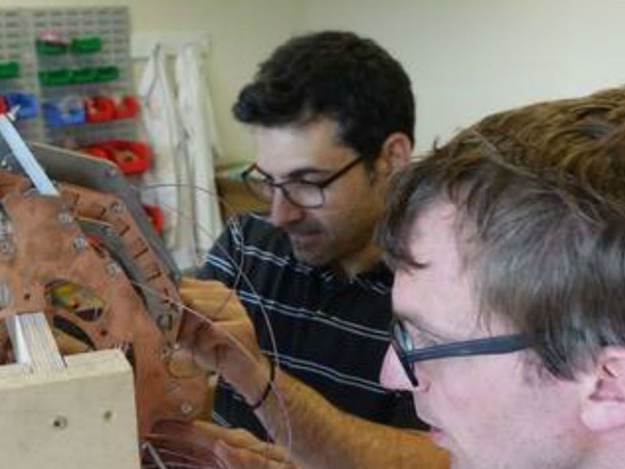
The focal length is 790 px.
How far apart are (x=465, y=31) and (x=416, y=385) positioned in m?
2.91

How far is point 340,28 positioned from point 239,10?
51 cm

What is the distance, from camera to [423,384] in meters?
0.86

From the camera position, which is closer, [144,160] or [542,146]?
[542,146]

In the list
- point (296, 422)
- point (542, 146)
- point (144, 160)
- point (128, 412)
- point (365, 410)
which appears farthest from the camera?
point (144, 160)

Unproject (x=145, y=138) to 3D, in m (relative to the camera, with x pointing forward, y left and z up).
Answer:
(3.61, 0.77, 0.45)

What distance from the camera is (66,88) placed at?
10.9ft

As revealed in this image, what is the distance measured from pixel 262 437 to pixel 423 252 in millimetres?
663

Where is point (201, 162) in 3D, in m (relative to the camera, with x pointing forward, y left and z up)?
(3.63, 0.51, 0.33)

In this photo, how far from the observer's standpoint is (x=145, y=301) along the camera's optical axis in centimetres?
77

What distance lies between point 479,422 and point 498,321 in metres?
0.12

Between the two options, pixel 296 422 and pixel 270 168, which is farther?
pixel 270 168

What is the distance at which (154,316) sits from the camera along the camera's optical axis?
0.77 m

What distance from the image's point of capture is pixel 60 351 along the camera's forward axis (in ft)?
2.24

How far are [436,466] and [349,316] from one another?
30 centimetres

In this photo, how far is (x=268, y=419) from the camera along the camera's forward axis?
3.62 feet

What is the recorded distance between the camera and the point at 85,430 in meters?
0.59

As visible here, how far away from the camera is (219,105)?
154 inches

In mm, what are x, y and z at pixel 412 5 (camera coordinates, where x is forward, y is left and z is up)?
(3715, -442, 1034)

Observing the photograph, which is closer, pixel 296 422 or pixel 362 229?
pixel 296 422

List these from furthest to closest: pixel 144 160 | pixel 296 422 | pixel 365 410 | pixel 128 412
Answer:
pixel 144 160 > pixel 365 410 > pixel 296 422 > pixel 128 412

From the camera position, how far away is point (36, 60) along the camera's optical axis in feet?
10.4

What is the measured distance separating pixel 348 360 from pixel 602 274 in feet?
2.34
